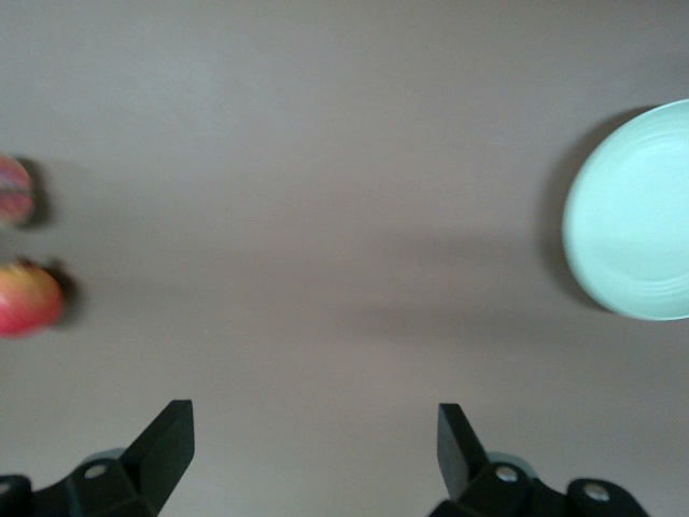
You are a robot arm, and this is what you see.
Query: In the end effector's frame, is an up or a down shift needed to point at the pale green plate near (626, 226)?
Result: Up
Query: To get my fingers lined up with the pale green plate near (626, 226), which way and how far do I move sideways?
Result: 31.5 centimeters right
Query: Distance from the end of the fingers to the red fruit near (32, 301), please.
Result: 41.9 centimeters
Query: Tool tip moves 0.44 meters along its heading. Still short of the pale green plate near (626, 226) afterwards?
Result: Nope
